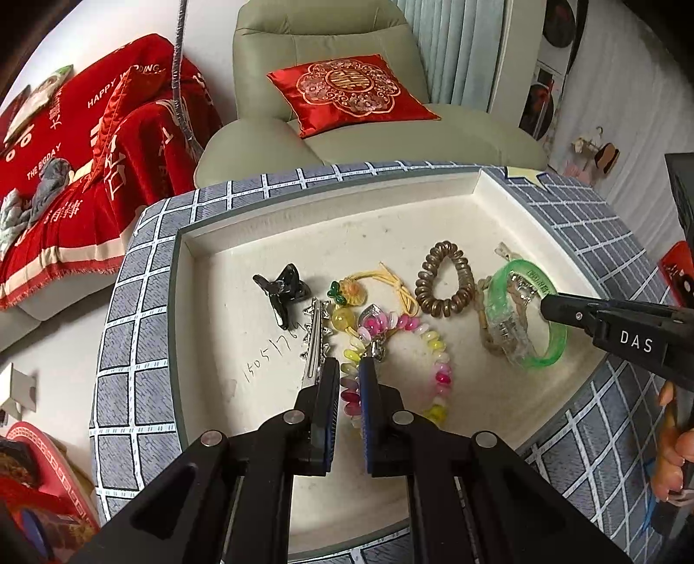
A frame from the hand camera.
Input: Depth estimate for the spot at pixel (x=196, y=422), please.
[A] 10.8 cm
[B] 5.4 cm
[C] 2.7 cm
[D] 21.7 cm
Output: [A] 10.8 cm
Input: The spot at pixel (x=265, y=300) or the spot at pixel (x=340, y=111): which one is farther away from the camera?
[A] the spot at pixel (x=265, y=300)
[B] the spot at pixel (x=340, y=111)
Output: [B] the spot at pixel (x=340, y=111)
Input: Figure out the depth difference between the spot at pixel (x=352, y=200) and the closer spot at pixel (x=520, y=403)
[A] 8.1 cm
[B] 4.8 cm
Output: [A] 8.1 cm
Input: Compare the depth of the spot at pixel (x=506, y=280) and the spot at pixel (x=379, y=68). Which is farther?
[A] the spot at pixel (x=506, y=280)
[B] the spot at pixel (x=379, y=68)
Output: [B] the spot at pixel (x=379, y=68)
